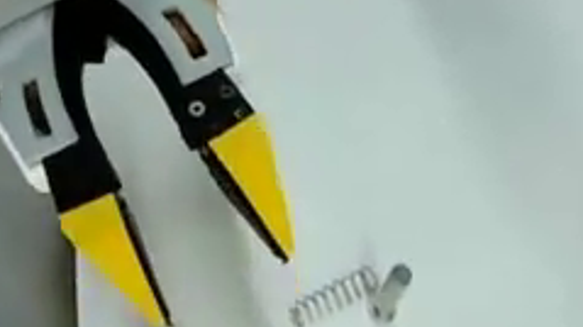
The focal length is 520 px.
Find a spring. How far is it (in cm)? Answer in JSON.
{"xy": [357, 284], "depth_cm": 30.7}
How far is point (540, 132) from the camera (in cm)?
35.8
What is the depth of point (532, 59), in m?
0.395
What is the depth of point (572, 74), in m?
0.388
